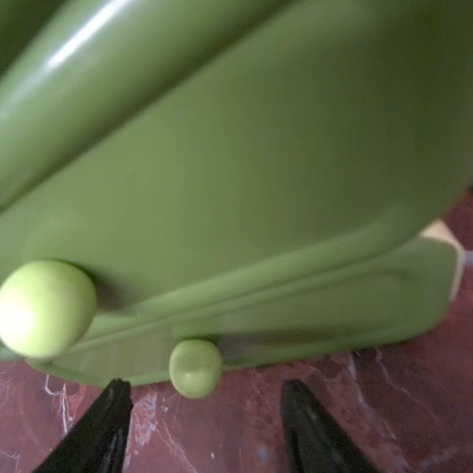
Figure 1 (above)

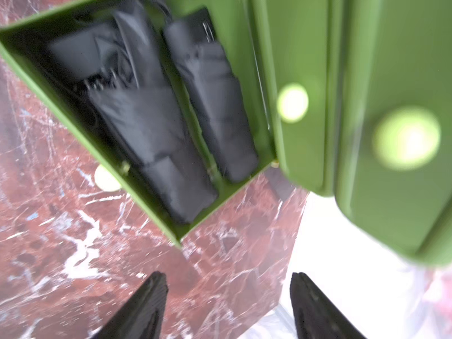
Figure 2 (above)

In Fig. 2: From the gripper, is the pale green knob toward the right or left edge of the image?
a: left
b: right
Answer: b
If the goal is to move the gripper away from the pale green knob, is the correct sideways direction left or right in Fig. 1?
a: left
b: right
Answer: b
